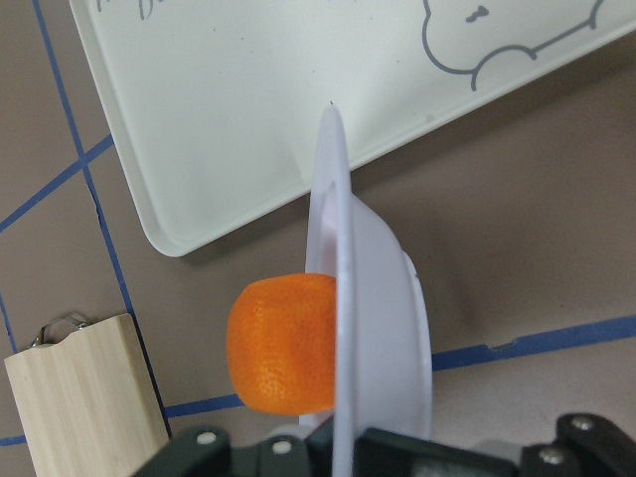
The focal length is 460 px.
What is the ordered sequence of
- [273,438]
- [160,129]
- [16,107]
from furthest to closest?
[16,107] > [160,129] > [273,438]

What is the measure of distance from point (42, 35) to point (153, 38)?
16.4cm

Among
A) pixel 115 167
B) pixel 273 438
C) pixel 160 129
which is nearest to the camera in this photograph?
pixel 273 438

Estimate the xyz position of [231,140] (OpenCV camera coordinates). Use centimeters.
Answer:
(-6.2, -6.8, 32.3)

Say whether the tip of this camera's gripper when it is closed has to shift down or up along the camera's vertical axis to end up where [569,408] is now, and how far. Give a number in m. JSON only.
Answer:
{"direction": "down", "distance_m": 0.027}

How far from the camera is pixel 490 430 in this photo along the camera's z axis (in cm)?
24.8

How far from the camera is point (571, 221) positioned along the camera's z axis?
220 mm

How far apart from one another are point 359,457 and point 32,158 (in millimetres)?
485

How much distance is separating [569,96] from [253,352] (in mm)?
184

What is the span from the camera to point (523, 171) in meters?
0.228

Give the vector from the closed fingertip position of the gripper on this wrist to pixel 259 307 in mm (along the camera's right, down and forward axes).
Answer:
(-37, -28, 37)

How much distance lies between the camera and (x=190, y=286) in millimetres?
366

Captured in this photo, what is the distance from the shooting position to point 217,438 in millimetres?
114

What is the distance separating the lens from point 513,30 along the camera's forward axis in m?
0.221

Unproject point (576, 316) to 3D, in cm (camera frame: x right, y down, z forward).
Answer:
(12.4, 3.8, 22.3)

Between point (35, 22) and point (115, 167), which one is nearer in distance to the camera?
point (115, 167)

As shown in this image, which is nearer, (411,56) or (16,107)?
(411,56)

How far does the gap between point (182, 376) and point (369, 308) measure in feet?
0.910

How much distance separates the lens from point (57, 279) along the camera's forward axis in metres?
0.470

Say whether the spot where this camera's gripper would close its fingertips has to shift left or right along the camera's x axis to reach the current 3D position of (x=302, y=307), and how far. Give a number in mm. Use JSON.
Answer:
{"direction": "left", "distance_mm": 19}

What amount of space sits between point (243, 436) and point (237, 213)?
0.172 m

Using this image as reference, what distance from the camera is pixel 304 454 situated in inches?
4.21

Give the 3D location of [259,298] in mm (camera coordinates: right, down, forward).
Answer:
(-26, 26, 202)

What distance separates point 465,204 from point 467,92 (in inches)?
2.24

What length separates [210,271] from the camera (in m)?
0.352

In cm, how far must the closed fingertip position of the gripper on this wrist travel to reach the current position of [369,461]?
4.9

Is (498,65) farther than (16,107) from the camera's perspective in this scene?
No
